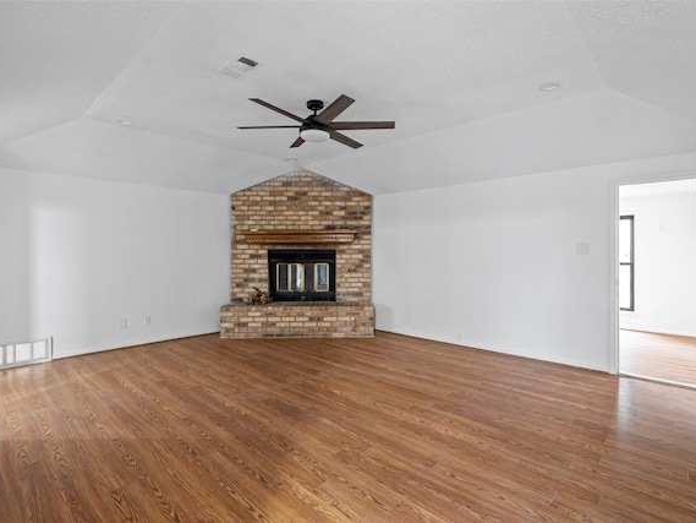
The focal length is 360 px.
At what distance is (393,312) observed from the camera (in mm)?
5957

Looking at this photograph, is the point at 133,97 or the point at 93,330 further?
the point at 93,330

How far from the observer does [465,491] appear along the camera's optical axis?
1957 millimetres

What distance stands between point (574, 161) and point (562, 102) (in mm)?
1086

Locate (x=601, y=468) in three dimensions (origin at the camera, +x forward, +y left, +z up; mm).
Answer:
(2131, -1504, -1226)

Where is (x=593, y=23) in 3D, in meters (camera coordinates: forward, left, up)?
(1.93, -1.32, 1.27)

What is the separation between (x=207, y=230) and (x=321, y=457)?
14.9 feet

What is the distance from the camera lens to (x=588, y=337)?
402cm

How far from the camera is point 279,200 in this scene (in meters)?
6.08

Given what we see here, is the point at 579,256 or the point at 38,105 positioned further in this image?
the point at 579,256

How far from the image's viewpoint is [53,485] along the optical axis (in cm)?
205

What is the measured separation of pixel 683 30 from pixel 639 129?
5.82 feet

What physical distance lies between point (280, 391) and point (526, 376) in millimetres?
2525

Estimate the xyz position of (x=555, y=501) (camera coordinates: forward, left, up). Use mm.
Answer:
(1863, -1077, -1240)

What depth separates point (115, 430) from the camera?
2676mm

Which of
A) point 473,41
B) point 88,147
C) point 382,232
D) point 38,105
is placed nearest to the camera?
point 473,41

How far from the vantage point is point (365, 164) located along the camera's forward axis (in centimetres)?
521

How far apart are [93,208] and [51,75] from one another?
114 inches

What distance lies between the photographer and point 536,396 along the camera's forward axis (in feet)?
10.7

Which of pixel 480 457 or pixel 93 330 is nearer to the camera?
pixel 480 457

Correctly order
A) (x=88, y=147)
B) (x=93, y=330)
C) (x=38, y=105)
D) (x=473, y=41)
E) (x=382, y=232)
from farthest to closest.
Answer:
(x=382, y=232), (x=93, y=330), (x=88, y=147), (x=38, y=105), (x=473, y=41)

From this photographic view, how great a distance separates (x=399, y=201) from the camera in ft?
19.2

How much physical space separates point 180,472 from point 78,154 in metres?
3.79
